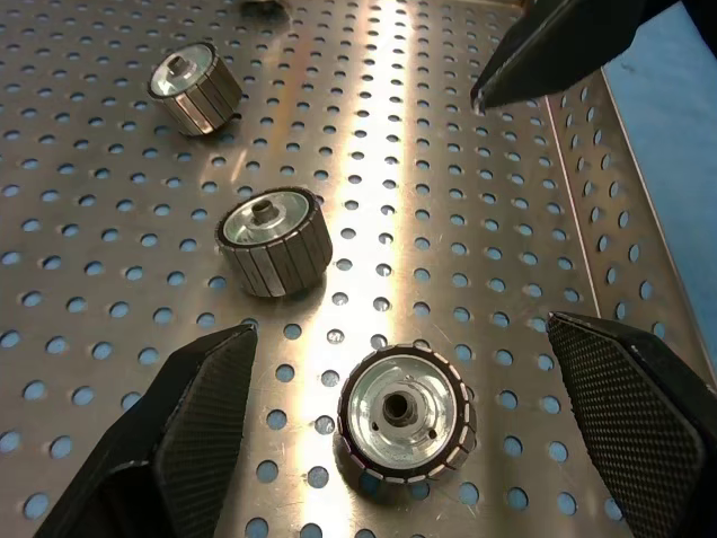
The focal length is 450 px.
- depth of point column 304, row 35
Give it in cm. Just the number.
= 24.7
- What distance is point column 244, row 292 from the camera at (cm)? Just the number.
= 15.4
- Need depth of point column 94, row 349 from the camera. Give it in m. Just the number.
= 0.138
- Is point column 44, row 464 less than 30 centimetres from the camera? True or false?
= True
